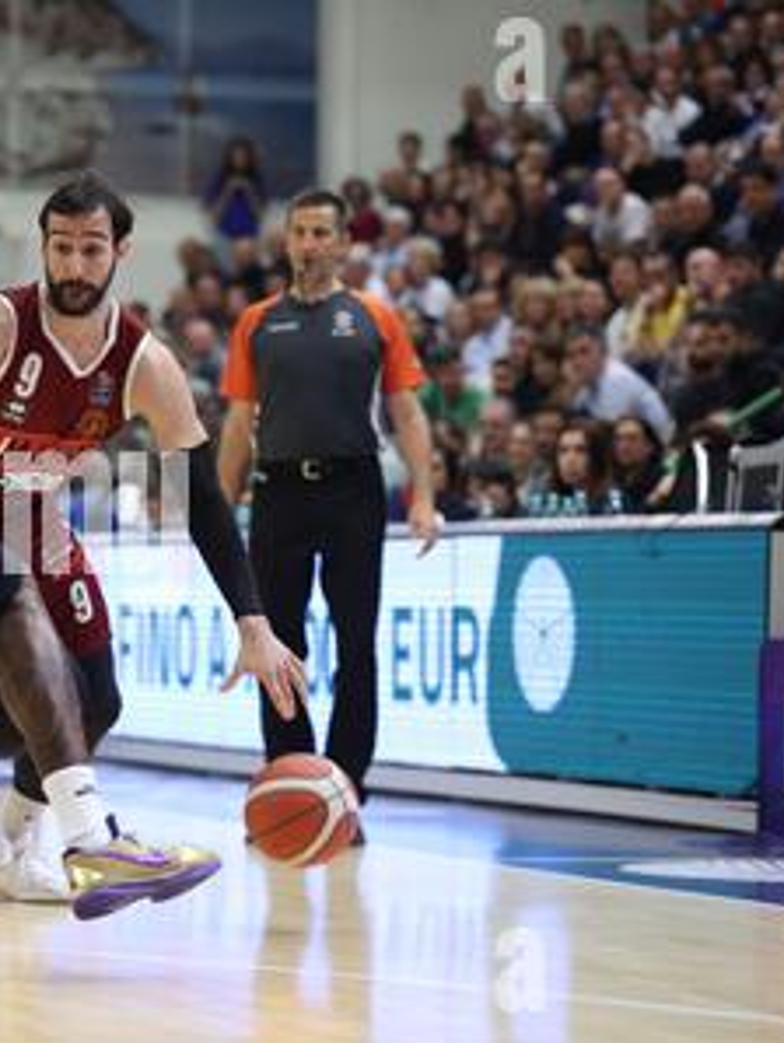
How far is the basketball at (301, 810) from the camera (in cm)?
621.9
